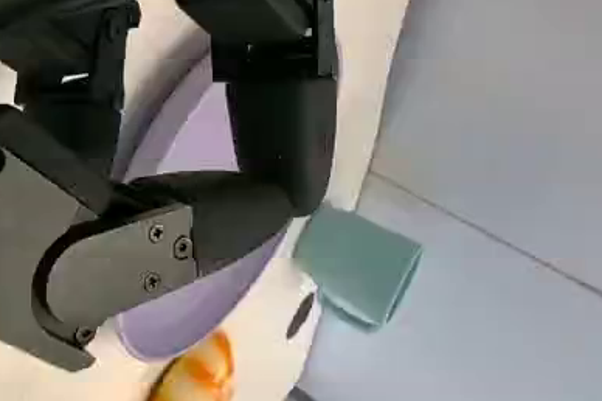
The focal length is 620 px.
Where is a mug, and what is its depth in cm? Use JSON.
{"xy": [359, 266], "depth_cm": 47.8}
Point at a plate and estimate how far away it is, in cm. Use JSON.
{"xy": [162, 319], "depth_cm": 32.4}
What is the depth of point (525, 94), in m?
0.494
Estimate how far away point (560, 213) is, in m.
0.499
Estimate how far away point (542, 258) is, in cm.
51.3
